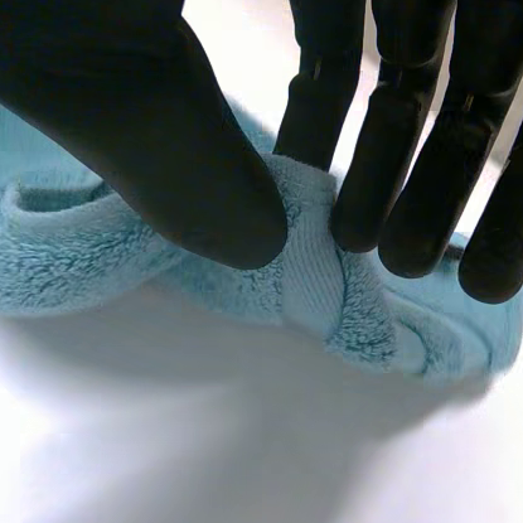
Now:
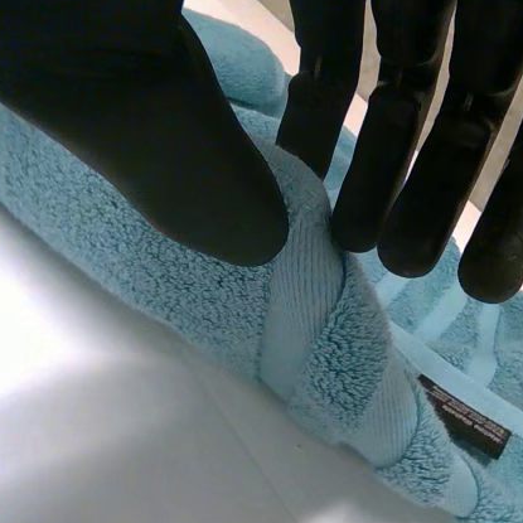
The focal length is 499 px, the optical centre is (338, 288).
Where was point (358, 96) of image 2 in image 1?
hidden
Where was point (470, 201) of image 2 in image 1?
hidden
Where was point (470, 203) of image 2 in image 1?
hidden
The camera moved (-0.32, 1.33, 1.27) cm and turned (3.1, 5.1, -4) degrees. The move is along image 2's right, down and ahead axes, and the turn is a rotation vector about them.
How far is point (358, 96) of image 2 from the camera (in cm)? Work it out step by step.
Same point in image 1: hidden, so can't triangulate
Depth by eye ≈ 73.5 cm
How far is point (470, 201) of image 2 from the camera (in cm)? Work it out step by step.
Same point in image 1: hidden, so can't triangulate
Depth by eye ≈ 67.0 cm
